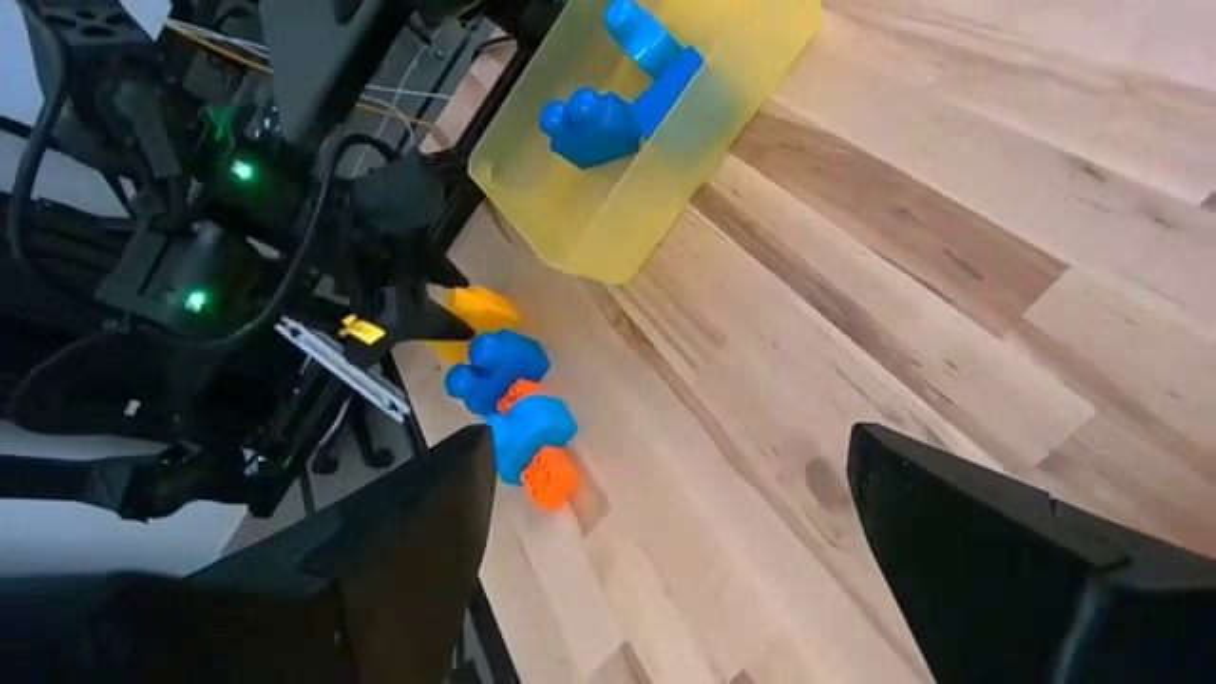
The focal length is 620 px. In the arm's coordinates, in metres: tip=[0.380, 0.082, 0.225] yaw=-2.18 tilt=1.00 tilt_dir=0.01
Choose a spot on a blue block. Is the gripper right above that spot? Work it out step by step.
Blue block: at (508, 358)
Where the gripper would land: (999, 539)
Gap right in the image ~ -0.288 m
Gap up in the image ~ 0.144 m
Image right, in the arm's axes = (cos(yaw), sin(yaw)) = (cos(-2.18), sin(-2.18)) = (-0.572, -0.820)
Image up, in the arm's axes = (-sin(yaw), cos(yaw)) = (0.820, -0.572)
Move = gap right * image right + gap up * image up = -0.288 * (-0.572, -0.820) + 0.144 * (0.820, -0.572) = (0.283, 0.154) m
Target = tip + move = (0.380, 0.082) + (0.283, 0.154) = (0.663, 0.236) m
Length of the move = sqrt(0.283**2 + 0.154**2) = 0.322 m
Lined up (within 0.02 m)? 0.322 >= 0.02, so no
